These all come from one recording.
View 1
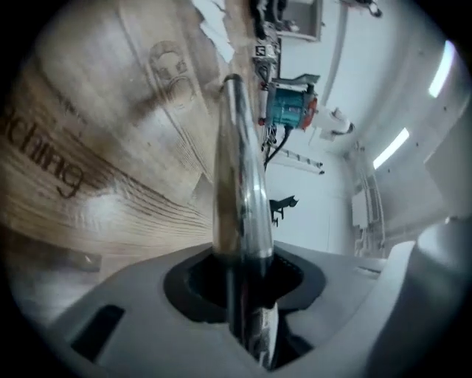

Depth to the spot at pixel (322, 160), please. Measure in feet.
11.0 feet.
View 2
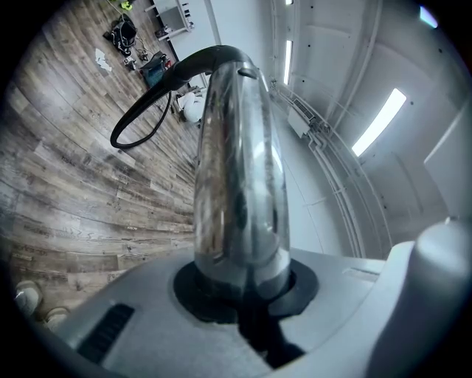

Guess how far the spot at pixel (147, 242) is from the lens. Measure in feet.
2.3 feet.
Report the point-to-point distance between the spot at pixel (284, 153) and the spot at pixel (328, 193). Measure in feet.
5.2 feet.
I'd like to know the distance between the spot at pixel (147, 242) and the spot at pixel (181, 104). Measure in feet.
8.3 feet.
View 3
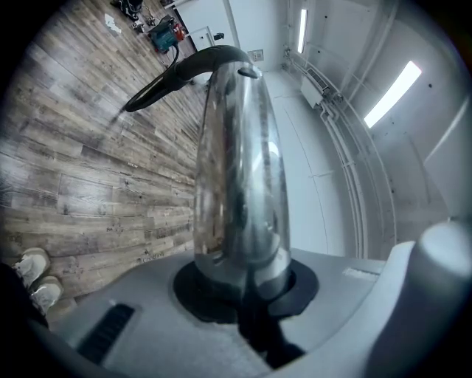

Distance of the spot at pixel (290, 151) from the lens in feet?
8.0 feet.
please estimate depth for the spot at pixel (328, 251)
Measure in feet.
6.1 feet.
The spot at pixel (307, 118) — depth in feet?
8.2 feet.
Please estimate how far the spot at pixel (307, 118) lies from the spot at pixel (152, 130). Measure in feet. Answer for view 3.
11.3 feet.
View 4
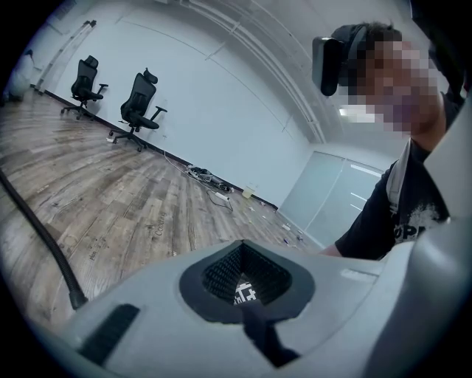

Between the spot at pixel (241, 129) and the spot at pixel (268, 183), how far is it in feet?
5.6 feet.
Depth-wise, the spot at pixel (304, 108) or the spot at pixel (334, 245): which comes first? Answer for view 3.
The spot at pixel (334, 245).
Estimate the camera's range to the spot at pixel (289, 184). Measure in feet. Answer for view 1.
10.1 feet.
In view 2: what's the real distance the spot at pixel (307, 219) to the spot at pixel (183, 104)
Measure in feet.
12.0 feet.
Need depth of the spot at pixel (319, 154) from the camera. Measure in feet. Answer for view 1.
11.4 feet.
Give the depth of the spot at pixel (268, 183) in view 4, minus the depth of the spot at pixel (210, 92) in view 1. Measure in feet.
9.9 feet.
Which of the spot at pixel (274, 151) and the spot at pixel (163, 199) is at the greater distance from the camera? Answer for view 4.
The spot at pixel (274, 151).
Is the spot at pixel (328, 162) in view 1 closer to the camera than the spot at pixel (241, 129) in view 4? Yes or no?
No.
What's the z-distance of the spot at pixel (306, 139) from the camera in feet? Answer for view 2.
9.4 feet.
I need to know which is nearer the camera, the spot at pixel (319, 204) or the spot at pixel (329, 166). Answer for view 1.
The spot at pixel (319, 204).
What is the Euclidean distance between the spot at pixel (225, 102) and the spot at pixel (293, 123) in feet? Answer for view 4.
6.8 feet.
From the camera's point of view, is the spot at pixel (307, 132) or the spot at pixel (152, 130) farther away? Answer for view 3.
The spot at pixel (307, 132).
